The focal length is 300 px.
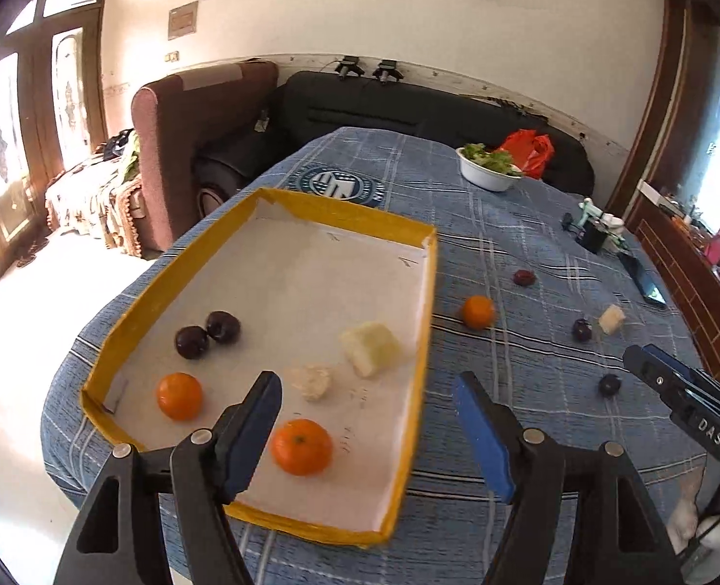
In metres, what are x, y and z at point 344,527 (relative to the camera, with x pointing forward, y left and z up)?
(0.145, 0.011, -0.148)

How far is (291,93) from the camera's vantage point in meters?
1.368

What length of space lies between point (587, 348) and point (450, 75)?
168.8cm

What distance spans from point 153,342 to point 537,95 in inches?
78.22

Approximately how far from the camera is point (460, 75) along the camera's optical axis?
1303 mm

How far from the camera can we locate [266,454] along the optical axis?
17.3 centimetres

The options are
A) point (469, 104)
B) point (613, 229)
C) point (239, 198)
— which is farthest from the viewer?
point (469, 104)

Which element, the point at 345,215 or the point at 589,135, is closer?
the point at 345,215

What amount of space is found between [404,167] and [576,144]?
1431mm

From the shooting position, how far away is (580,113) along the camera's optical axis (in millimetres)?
1197

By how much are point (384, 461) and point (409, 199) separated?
0.369 metres

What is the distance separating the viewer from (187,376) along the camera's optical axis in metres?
0.180

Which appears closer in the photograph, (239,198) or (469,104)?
(239,198)

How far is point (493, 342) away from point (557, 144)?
157.7 cm

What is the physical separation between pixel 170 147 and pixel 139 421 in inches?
50.84

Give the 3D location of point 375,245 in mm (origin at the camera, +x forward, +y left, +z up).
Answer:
(358, -19, 57)

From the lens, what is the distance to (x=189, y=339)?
20.3 cm

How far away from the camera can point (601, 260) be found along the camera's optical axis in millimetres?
422

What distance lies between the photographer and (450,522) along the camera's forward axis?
151mm

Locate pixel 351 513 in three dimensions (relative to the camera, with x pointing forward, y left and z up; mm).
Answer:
(153, 6, -141)

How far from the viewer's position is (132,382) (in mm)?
184

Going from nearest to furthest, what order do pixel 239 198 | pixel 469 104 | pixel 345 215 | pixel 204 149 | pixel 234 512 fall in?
pixel 234 512 < pixel 345 215 < pixel 239 198 < pixel 204 149 < pixel 469 104

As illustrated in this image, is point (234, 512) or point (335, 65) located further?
point (335, 65)
